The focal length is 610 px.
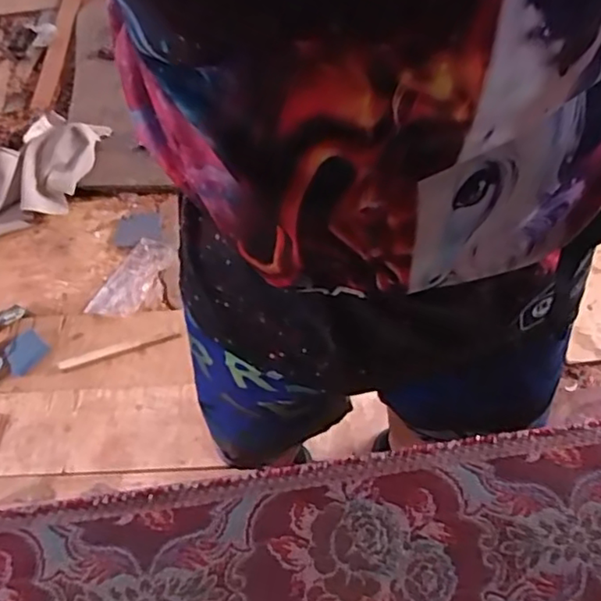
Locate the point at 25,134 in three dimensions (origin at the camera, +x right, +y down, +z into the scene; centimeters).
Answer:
(-73.2, -44.1, 163.1)

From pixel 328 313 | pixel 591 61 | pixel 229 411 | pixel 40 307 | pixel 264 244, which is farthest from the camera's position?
pixel 40 307

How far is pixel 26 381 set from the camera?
130.3 centimetres

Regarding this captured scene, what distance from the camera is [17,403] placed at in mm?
1283

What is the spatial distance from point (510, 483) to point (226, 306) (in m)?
0.253

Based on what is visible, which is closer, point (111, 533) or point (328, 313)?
point (111, 533)

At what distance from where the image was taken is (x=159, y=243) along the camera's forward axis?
1.469 meters

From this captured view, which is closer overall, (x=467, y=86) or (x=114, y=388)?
(x=467, y=86)

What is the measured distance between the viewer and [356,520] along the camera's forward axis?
337mm

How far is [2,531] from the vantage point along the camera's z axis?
342 mm

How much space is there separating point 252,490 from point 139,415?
972 millimetres

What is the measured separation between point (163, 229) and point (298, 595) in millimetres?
1261

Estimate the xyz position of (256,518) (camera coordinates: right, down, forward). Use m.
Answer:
(-0.024, 0.121, 0.340)

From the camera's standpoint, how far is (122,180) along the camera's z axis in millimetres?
1562

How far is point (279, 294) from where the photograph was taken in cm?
45.2

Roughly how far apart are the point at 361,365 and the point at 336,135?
0.771 feet

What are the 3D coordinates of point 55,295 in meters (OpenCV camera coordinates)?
(-0.569, -0.012, 1.420)

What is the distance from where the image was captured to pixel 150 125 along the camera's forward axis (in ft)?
1.234

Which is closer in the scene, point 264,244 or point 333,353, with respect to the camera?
point 264,244

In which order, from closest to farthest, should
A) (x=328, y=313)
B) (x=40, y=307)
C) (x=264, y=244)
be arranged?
(x=264, y=244)
(x=328, y=313)
(x=40, y=307)

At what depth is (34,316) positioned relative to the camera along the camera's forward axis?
4.528ft

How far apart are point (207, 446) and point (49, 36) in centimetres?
139.5
